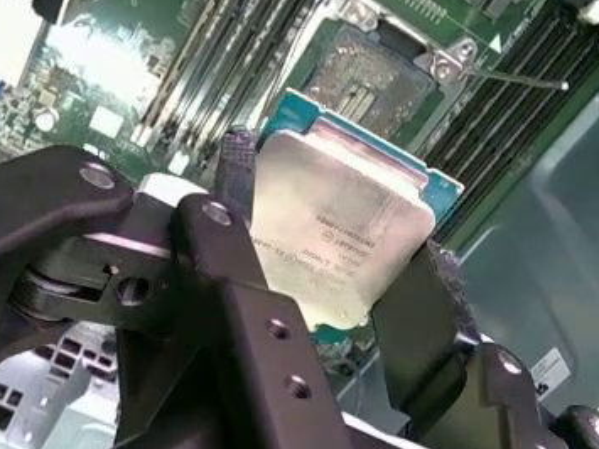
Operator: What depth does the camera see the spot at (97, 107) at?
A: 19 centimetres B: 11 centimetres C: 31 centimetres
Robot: C: 31 centimetres
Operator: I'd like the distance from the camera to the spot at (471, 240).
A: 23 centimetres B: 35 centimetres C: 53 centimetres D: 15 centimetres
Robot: B: 35 centimetres
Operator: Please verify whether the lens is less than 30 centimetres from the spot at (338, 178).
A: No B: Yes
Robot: B: Yes
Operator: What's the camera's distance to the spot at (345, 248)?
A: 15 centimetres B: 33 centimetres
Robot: A: 15 centimetres
